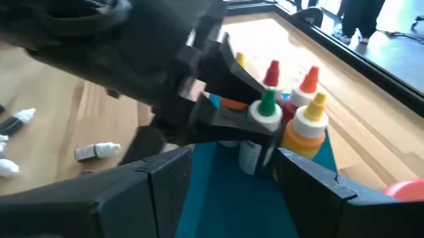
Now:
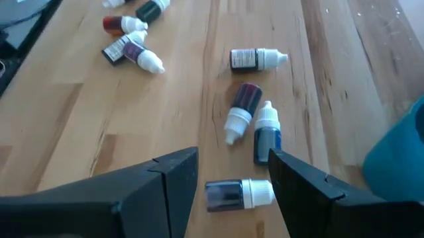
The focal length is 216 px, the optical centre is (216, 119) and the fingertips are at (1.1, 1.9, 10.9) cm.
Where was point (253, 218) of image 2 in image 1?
out of view
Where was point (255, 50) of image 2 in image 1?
[94, 145]
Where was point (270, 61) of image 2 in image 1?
[105, 150]
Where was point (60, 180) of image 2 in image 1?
out of view
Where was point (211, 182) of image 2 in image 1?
out of view
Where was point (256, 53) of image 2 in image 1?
[94, 148]
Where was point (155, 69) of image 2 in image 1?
[9, 174]
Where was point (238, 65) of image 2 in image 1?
[81, 157]
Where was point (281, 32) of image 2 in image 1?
[121, 127]
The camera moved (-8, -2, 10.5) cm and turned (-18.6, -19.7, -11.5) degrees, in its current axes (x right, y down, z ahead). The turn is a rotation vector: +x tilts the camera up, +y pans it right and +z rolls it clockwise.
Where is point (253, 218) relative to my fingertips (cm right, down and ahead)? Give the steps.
Same point in image 1: out of view, so can't triangulate
Estimated depth ≈ 13.8 cm
Right of the camera = (x − centre x) × depth / focal length = (253 − 216) × 13.8 / 216 = 2.4 cm
Down from the camera = (y − centre y) × depth / focal length = (218 − 119) × 13.8 / 216 = 6.3 cm
Offset = (right, down, depth) − fingertips = (2.4, 6.3, 13.8) − (1.1, 1.9, 10.9) = (1.3, 4.4, 2.9) cm
Would closing now pinch that exact spot? no
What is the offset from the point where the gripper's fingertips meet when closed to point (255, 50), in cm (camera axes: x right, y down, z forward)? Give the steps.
Same point in image 1: (94, 145)
Lens distortion: small
Without the rotation = (94, 145) rotated by (18.6, 19.7, 11.5) degrees = (181, 59)
Shift in x = 181 − 255 = -74 px
Pixels from centre = 181 − 216 = -35 px
Depth = (focal length × move right − pixels from centre × move ahead) / shift = (216 × (-8) − (-35) × 10.5) / (-74) = (-1728 − (-367.5)) / (-74) = -1360.5 / (-74) = 18.4 cm
Right of the camera = (x − centre x) × depth / focal length = (255 − 216) × 18.4 / 216 = 3.3 cm
Down from the camera = (y − centre y) × depth / focal length = (50 − 119) × 18.4 / 216 = -5.9 cm
Offset = (right, down, depth) − fingertips = (3.3, -5.9, 18.4) − (1.1, 1.9, 10.9) = (2.2, -7.8, 7.5) cm
Would closing now pinch that exact spot? no
